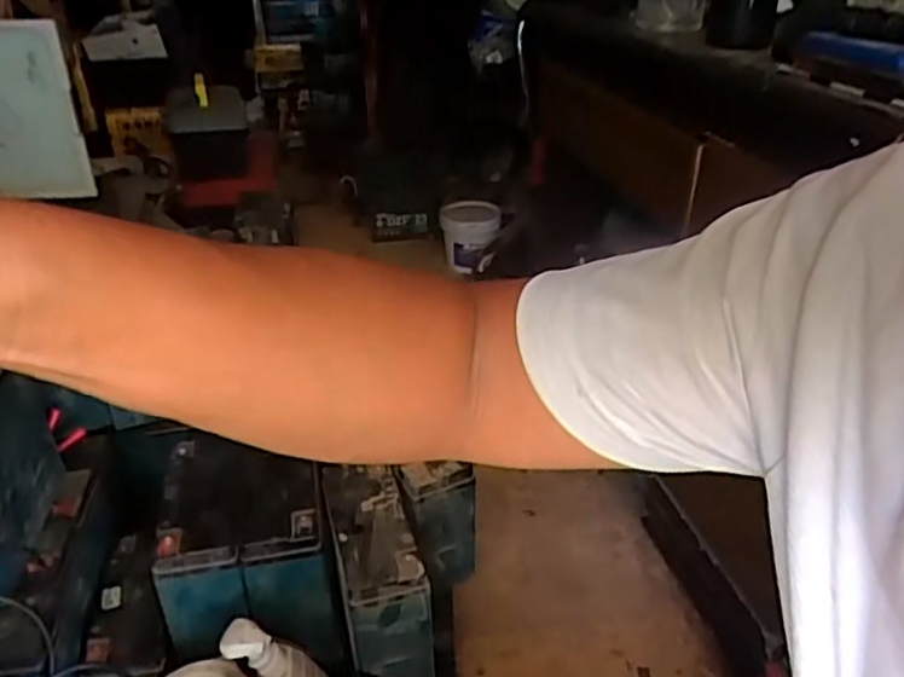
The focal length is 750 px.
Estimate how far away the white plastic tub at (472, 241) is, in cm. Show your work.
Edge pixels: (470, 200), (470, 273)
Actual size: about 18.4 cm
Size in pixels = 273 - 200 = 73 px
Distance = focal length * actual size / size in pixels = 750 * 18.4 / 73 = 189.0 cm
